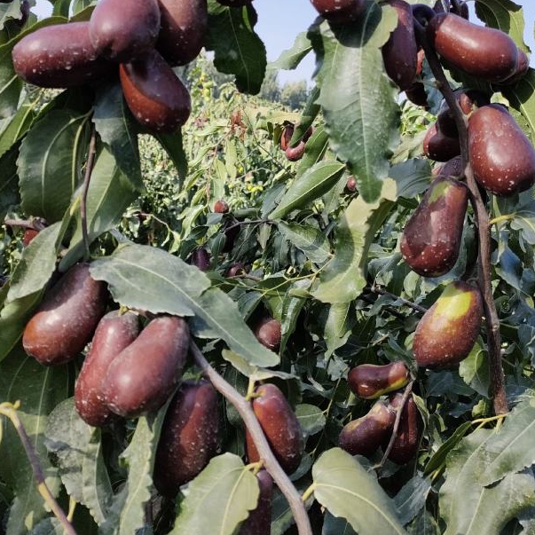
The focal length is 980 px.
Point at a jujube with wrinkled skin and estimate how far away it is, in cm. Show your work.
Position in the image: (66, 317)
Endpoints: (38, 360), (91, 276)
Size in the image = √((91 - 38)² + (360 - 276)²) = 99 px
Real size ≈ 3.5 cm
Depth = focal length · real size / size in the image = 980 · 3.5 / 99 = 34.6 cm
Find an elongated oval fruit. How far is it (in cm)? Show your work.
Position in the image: (186, 436)
Endpoints: (167, 496), (205, 381)
Size in the image = √((205 - 167)² + (496 - 381)²) = 121 px
Real size ≈ 4.1 cm
Depth = focal length · real size / size in the image = 980 · 4.1 / 121 = 33.2 cm
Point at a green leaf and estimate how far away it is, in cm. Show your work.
Position in the image: (357, 96)
Endpoints: (352, 24), (367, 200)
Size in the image = √((367 - 352)² + (200 - 24)²) = 177 px
Real size ≈ 6.1 cm
Depth = focal length · real size / size in the image = 980 · 6.1 / 177 = 33.8 cm
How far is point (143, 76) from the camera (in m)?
0.34
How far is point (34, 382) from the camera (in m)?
0.36
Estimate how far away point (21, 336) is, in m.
0.35
